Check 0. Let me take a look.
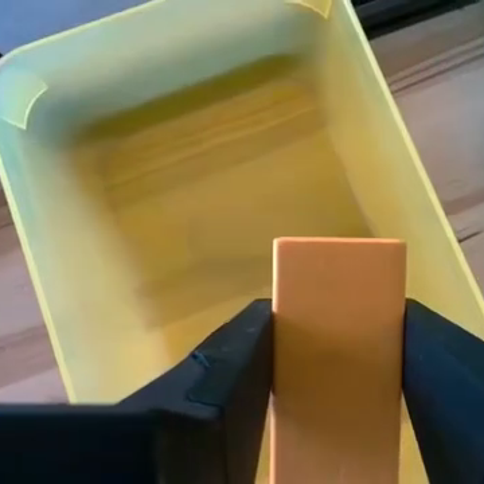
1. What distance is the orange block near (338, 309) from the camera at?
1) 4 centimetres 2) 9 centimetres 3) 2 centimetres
2) 9 centimetres
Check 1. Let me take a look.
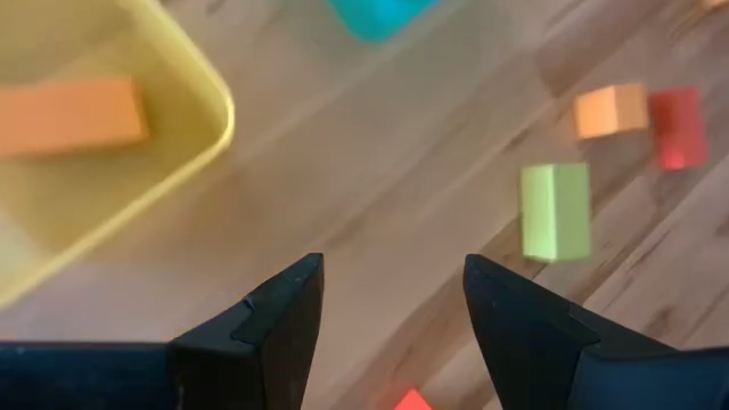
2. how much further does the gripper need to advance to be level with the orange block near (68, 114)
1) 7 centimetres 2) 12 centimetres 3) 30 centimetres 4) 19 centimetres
1) 7 centimetres
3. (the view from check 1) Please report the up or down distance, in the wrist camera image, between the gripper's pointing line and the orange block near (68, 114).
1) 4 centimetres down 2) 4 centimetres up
2) 4 centimetres up
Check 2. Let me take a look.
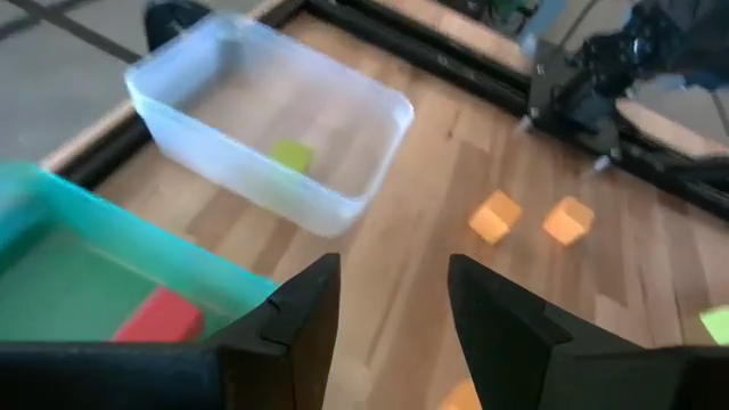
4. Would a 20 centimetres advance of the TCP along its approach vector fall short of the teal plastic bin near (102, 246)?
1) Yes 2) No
2) No
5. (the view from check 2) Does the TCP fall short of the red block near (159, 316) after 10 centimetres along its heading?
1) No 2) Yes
1) No
